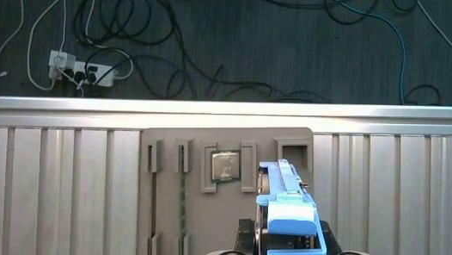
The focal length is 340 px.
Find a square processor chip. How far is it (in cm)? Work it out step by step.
Location: (225, 167)
Endpoints: (225, 150), (225, 182)
Size in pixels = 182 - 150 = 32 px
True size ≈ 3.8 cm
Depth = focal length · true size / size in pixels = 340 · 3.8 / 32 = 40.4 cm
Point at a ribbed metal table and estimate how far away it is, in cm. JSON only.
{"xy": [421, 217], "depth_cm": 42.7}
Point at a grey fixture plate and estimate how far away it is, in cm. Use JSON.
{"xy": [164, 217], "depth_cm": 40.5}
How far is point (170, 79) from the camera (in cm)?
124.3
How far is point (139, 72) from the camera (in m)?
1.241
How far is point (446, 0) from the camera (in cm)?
129.8
